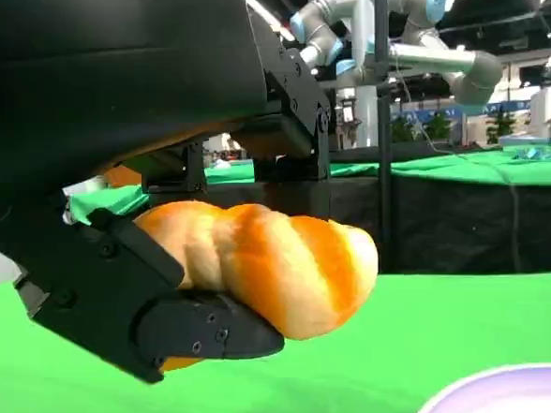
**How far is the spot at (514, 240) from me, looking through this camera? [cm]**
It's roughly 68.4 centimetres from the lens.

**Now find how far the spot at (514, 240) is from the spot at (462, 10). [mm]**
Straight line: 5644 millimetres.

